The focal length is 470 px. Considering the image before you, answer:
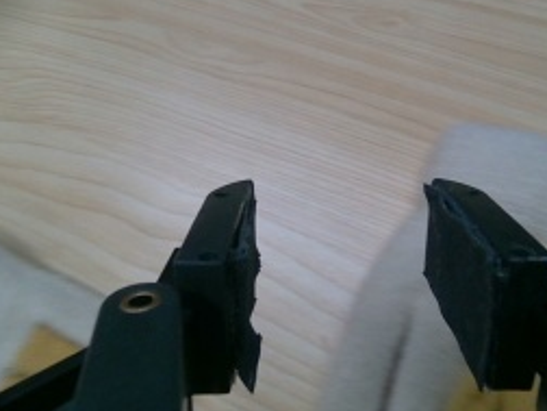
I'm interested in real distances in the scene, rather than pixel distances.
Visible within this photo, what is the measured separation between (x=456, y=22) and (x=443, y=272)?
243 mm

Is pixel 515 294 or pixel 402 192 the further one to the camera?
pixel 402 192

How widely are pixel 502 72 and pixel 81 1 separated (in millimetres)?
298

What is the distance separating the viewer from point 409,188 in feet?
0.72

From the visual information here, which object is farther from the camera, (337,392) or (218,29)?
(218,29)

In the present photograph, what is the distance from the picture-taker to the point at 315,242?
0.21 m

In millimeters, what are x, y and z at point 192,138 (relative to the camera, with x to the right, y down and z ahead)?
(-44, -37, 258)

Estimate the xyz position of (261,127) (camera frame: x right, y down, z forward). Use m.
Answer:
(-0.006, -0.042, 0.255)

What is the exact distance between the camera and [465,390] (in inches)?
6.12

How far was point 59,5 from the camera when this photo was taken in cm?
35.2

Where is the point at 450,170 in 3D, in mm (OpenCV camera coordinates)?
(85, -17, 221)

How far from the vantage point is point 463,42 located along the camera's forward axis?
271mm

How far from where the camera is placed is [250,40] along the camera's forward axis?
29.9 cm

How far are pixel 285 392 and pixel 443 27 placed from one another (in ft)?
0.75

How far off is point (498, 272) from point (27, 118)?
0.29 metres

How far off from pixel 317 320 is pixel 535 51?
201mm

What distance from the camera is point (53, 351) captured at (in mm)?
199

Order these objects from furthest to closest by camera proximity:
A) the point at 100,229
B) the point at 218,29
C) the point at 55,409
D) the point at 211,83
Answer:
the point at 218,29 → the point at 211,83 → the point at 100,229 → the point at 55,409

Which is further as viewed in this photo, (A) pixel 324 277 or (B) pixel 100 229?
(B) pixel 100 229

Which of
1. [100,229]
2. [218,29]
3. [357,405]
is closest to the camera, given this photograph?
[357,405]

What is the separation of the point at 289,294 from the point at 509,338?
13.2 centimetres

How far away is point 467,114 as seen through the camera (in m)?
0.24

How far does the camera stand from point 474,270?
0.08 m
